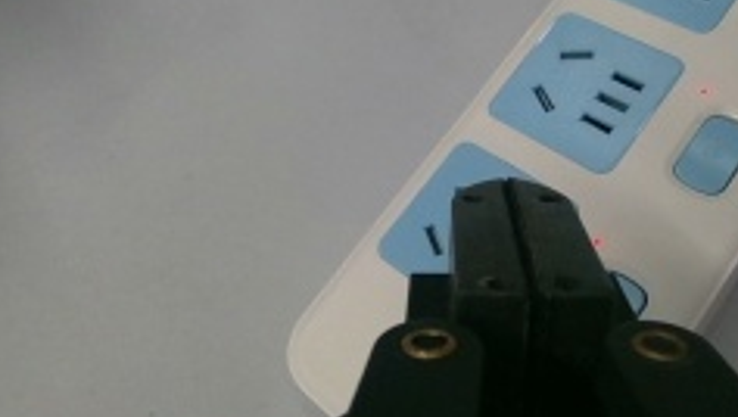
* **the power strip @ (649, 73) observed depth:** 147 millimetres
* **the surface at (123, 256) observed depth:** 220 millimetres
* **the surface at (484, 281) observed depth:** 77 millimetres
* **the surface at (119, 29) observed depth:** 267 millimetres
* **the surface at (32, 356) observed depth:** 218 millimetres
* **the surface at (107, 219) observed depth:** 229 millimetres
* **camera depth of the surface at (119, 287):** 216 millimetres
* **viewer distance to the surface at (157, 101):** 243 millimetres
